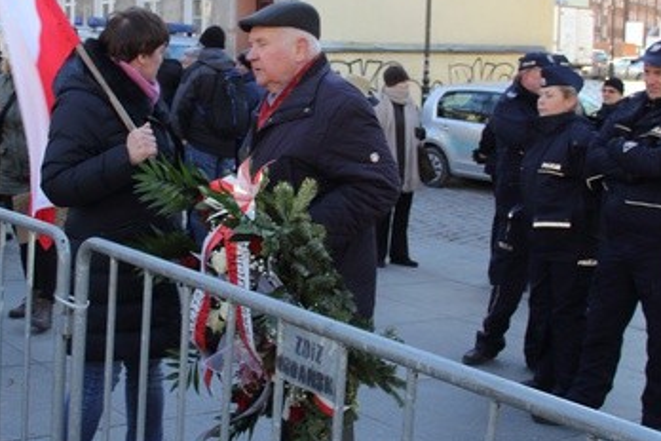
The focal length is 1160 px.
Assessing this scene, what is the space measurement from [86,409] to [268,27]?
1.52 m

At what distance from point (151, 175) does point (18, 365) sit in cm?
286

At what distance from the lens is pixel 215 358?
3.16 m

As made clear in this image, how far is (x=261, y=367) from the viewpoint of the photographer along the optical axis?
10.1 feet

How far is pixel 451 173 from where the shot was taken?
17.6 meters

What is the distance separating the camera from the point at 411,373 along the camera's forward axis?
2.33 meters

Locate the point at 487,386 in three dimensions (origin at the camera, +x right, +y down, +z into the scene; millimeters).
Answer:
(284, 302, 2152)

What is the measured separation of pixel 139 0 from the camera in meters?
28.6

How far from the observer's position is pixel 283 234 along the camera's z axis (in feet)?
10.5

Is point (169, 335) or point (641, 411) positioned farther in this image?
point (641, 411)

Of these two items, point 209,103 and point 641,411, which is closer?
point 641,411

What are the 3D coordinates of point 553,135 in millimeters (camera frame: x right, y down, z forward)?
(1142, -435, 6051)

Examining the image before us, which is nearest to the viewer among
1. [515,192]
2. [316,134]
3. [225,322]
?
[225,322]

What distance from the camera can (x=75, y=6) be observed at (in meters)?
31.0

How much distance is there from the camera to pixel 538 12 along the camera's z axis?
30010mm

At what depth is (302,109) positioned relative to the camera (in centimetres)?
367

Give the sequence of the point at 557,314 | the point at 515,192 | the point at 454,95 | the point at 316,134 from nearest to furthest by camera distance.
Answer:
the point at 316,134 < the point at 557,314 < the point at 515,192 < the point at 454,95

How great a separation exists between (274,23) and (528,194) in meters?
2.82

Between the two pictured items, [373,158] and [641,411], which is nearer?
[373,158]

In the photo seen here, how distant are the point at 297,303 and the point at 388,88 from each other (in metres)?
7.25

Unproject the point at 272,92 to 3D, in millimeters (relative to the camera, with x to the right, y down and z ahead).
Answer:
(-192, -425, 3837)

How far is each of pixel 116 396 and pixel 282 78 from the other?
7.77 ft

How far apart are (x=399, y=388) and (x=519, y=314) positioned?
5.65m
